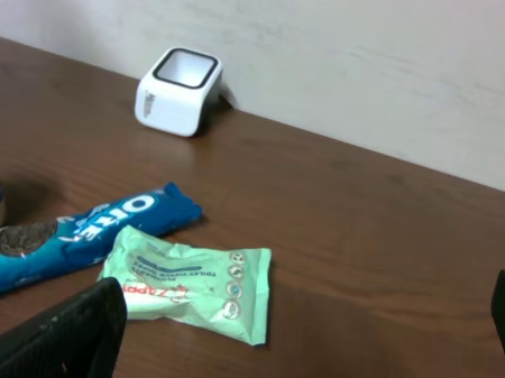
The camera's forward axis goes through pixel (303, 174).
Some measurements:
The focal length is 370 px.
1. Estimate the mint-green wipes packet's position minus the fingertip point, component-wise along the camera axes x right, y down, z forward, in millimetres.
(-73, 45, 163)
2. I'm trying to figure out where the blue Oreo pack is compared to the tips of the gripper fingers. Can you give me x, y, z in millimetres? The axes follow the camera: x right, y down, z forward.
(-200, 21, 151)
